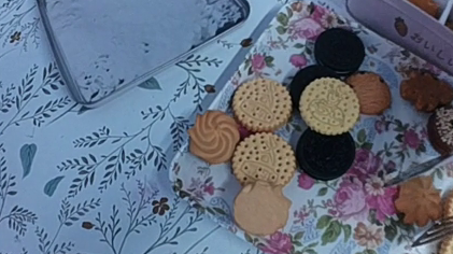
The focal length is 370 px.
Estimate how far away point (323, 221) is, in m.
0.263
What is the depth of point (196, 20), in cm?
34.4
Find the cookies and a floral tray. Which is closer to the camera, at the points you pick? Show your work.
Cookies: pixel (329, 106), depth ≈ 28.0 cm
Floral tray: pixel (351, 245), depth ≈ 25.4 cm
Depths: 25.4 < 28.0
Closer: floral tray
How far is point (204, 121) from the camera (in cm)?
27.6
